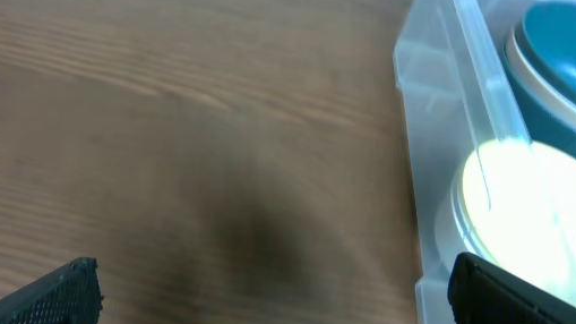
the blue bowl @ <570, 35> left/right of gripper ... right
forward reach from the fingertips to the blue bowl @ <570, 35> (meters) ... 0.300
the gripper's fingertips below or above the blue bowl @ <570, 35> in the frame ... below
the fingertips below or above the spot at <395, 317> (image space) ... above
